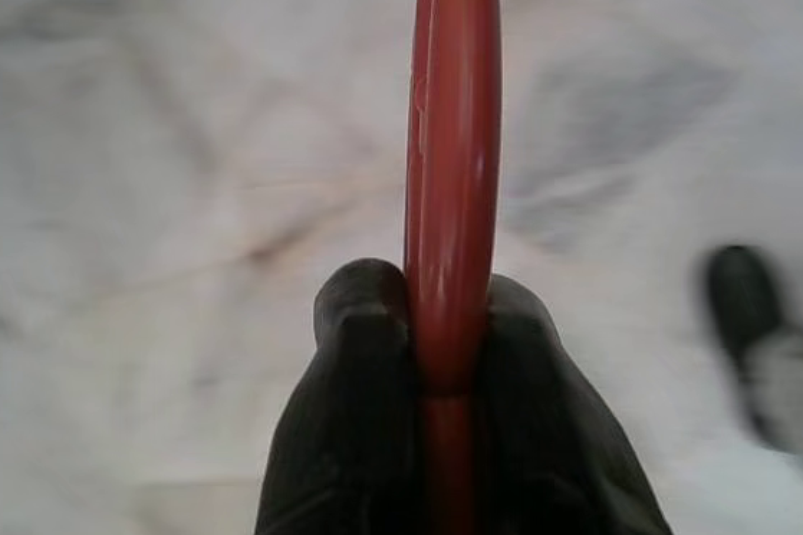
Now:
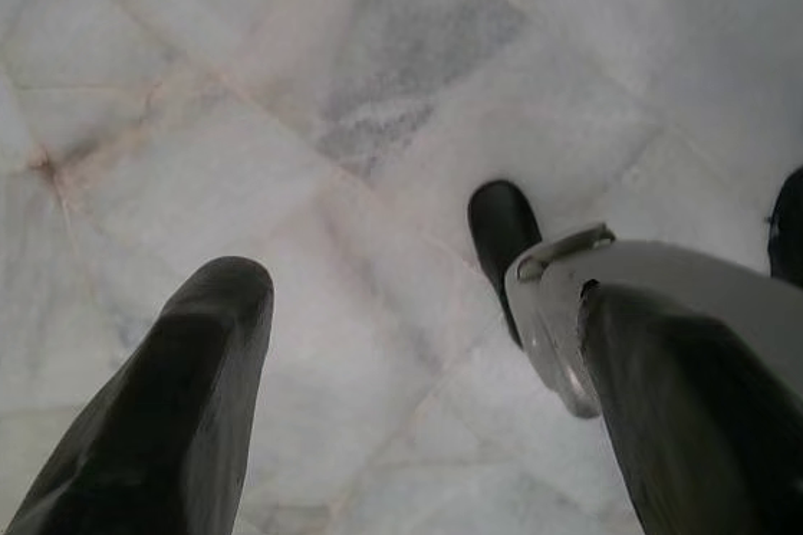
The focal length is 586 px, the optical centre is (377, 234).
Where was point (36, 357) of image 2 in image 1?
[248, 428]
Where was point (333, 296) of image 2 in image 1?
hidden
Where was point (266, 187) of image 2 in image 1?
hidden
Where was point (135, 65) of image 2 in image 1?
[336, 161]
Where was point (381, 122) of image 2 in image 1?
[571, 198]
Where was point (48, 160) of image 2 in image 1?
[261, 248]
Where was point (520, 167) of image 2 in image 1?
[734, 236]
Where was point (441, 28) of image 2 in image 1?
[631, 99]
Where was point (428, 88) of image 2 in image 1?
[621, 160]
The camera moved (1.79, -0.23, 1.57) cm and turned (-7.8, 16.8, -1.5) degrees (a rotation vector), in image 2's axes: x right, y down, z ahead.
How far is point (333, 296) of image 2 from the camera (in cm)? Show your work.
Same point in image 1: hidden, so can't triangulate
Estimated depth ≈ 69.3 cm
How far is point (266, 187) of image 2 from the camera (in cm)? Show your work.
Same point in image 1: hidden, so can't triangulate
Estimated depth ≈ 68.4 cm
